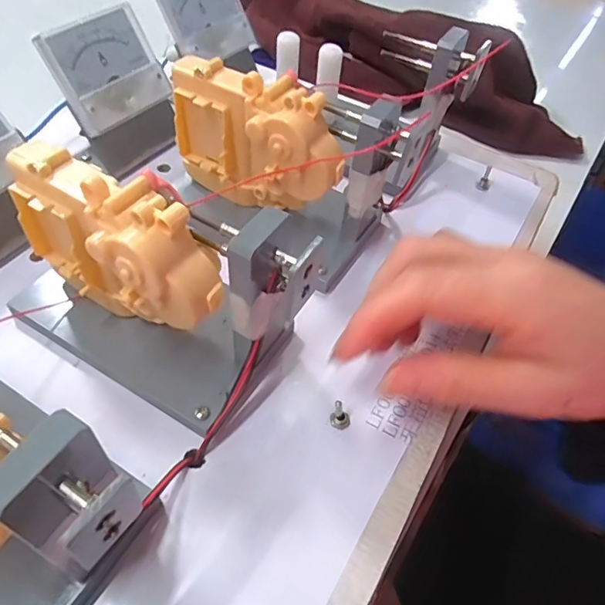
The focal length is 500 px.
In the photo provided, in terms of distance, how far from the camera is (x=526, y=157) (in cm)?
48.8

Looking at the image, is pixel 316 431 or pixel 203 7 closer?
pixel 316 431

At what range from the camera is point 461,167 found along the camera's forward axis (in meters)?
0.352

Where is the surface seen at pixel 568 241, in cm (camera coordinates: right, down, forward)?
(52.9, -12.1, 100.4)

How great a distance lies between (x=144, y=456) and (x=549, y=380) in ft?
0.538

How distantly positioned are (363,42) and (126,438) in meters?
0.468

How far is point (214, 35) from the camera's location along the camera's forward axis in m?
0.353

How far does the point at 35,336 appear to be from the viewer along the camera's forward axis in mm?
239

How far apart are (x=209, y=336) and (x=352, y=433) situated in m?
0.079

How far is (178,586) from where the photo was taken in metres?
0.178

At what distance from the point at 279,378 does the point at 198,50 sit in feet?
0.785

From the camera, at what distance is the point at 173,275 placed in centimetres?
18.4

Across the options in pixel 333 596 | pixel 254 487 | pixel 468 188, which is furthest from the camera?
pixel 468 188

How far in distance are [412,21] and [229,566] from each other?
0.545m

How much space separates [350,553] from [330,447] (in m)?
0.042

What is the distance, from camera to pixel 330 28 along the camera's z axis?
0.534 m

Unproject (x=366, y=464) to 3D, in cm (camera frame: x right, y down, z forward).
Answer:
(2.7, 6.8, 21.2)

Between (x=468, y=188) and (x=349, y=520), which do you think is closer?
(x=349, y=520)

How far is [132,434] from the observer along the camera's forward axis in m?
0.214

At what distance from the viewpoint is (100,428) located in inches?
8.40

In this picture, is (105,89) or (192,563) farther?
(105,89)

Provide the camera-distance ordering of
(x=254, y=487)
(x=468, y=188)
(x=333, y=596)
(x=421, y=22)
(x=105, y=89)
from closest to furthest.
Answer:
1. (x=333, y=596)
2. (x=254, y=487)
3. (x=105, y=89)
4. (x=468, y=188)
5. (x=421, y=22)

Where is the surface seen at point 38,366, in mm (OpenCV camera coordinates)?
(-120, 29, 230)
